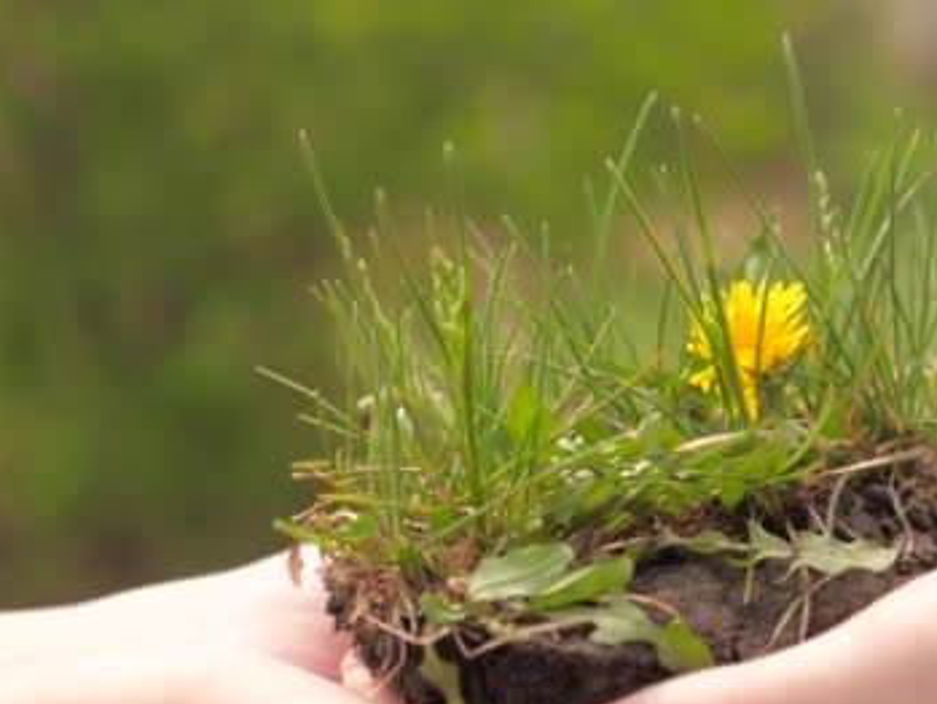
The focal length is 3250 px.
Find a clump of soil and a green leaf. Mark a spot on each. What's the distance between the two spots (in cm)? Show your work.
Clump of soil: pixel (702, 600), depth ≈ 59.9 cm
Green leaf: pixel (645, 630), depth ≈ 58.3 cm
Difference across the image ≈ 1.2 cm
Depth difference = 59.9 - 58.3 = 1.6 cm
Distance = √(difference across the image² + depth difference²) = √(1.2² + 1.6²) = 2.0 cm
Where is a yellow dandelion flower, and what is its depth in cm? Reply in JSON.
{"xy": [753, 337], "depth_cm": 63.5}
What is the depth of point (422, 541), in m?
0.606
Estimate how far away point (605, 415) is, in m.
0.645
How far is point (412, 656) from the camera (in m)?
0.596
